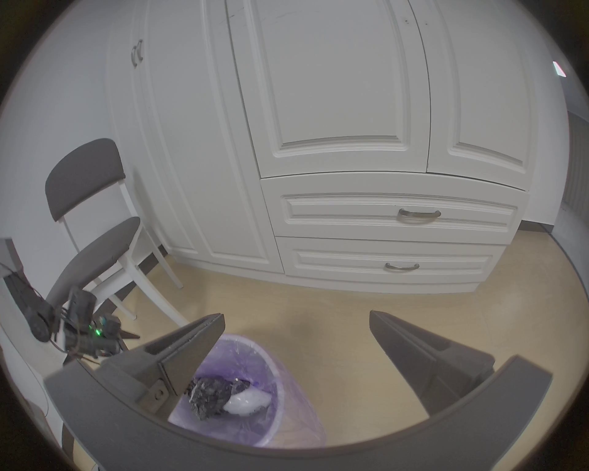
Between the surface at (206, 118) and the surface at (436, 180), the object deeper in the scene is the surface at (206, 118).
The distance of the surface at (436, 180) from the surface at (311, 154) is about 0.286 m.
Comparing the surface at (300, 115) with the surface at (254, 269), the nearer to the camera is the surface at (300, 115).
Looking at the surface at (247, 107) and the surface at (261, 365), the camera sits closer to the surface at (261, 365).
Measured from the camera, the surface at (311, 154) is 0.327 m away.
